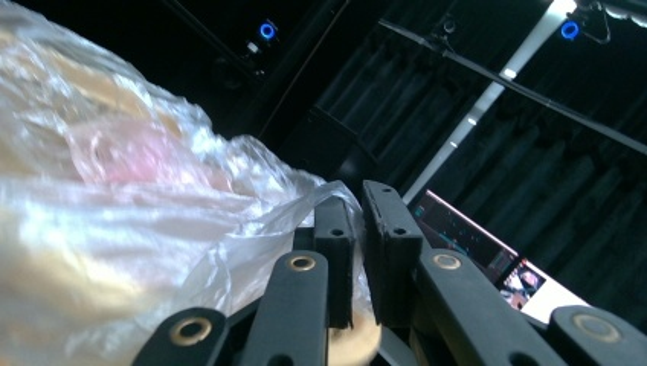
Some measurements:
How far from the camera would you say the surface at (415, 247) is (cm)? 7.5 cm
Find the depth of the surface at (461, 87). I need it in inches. 89.4 in
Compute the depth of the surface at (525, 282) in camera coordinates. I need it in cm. 177.1 cm
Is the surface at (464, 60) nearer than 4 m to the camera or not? yes
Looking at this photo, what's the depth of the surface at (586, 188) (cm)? 191.7 cm
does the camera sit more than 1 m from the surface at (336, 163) yes
